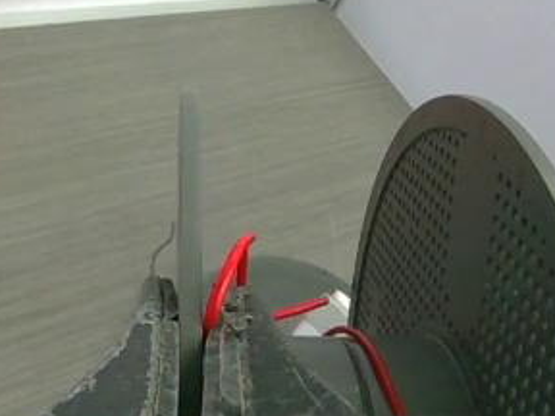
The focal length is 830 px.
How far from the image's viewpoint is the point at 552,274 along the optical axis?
16.6 centimetres

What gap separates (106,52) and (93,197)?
20.0 cm

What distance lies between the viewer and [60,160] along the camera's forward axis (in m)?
0.738

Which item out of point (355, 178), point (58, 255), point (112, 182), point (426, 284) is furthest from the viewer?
point (355, 178)

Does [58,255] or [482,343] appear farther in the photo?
[58,255]

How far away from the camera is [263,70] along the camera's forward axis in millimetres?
958

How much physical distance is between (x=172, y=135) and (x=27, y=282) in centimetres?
23.8

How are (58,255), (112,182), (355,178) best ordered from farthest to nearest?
(355,178) → (112,182) → (58,255)

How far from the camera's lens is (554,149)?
3.139ft

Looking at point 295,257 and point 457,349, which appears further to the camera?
point 295,257

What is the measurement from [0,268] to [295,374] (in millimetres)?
589

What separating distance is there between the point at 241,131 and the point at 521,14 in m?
0.349

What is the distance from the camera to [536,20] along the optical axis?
0.940m

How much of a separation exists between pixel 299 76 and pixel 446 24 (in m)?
0.197

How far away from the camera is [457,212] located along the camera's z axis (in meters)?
0.200

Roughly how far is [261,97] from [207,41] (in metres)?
0.094

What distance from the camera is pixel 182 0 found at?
0.971 metres

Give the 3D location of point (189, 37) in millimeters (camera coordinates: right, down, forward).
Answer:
(-100, -193, 935)

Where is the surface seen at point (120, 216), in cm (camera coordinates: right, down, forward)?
(-13.9, 0.8, 72.9)

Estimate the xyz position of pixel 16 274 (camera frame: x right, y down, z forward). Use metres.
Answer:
(-0.207, 0.052, 0.647)

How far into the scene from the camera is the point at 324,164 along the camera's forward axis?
899 millimetres

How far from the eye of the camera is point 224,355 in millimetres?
104

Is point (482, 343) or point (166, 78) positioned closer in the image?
point (482, 343)
